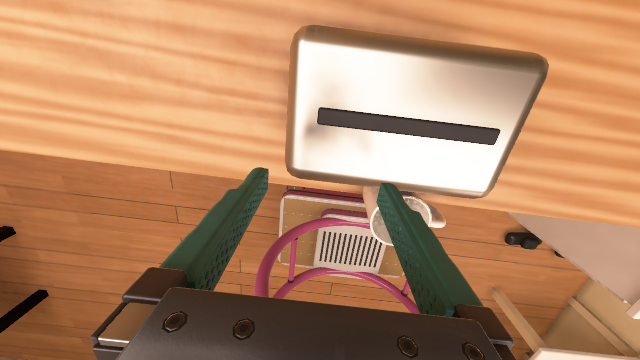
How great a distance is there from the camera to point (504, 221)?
1459 millimetres

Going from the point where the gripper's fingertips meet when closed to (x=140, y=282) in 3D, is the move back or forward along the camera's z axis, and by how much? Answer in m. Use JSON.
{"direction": "back", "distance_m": 0.102}

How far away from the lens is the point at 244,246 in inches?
63.39

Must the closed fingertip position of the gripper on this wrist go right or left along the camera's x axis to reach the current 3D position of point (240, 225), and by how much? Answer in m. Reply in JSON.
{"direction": "left", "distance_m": 0.042}

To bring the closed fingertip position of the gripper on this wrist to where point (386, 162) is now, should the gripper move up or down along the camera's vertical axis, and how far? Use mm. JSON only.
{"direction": "up", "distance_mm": 21}

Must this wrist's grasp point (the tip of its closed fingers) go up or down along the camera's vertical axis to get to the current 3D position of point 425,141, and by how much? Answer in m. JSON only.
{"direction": "up", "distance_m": 0.039}

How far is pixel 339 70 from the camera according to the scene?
0.19 metres

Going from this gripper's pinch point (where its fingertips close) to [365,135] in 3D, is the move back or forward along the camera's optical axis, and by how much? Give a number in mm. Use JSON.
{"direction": "forward", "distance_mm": 40}

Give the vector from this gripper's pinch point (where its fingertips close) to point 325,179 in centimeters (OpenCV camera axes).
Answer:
(0.3, -0.5, 6.4)

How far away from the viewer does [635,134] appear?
32.6 cm

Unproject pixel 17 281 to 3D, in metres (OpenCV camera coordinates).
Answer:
(-2.421, 0.812, 1.832)

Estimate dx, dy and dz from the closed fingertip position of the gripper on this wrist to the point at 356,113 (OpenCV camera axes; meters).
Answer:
(0.028, -0.061, 0.028)

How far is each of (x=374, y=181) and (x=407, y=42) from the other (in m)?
0.12

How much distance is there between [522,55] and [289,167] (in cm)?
21.7

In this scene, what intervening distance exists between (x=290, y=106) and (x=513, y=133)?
201 millimetres

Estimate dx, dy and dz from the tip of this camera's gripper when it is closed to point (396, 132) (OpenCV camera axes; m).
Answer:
(0.064, -0.046, 0.033)

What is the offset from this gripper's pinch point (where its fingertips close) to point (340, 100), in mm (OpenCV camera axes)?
(15, -72, 28)

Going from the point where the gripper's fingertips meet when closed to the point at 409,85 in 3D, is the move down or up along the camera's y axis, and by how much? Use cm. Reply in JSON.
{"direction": "up", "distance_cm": 8.3}

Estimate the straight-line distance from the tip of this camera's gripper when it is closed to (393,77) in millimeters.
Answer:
107

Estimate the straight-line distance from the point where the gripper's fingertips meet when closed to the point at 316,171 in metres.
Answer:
0.06
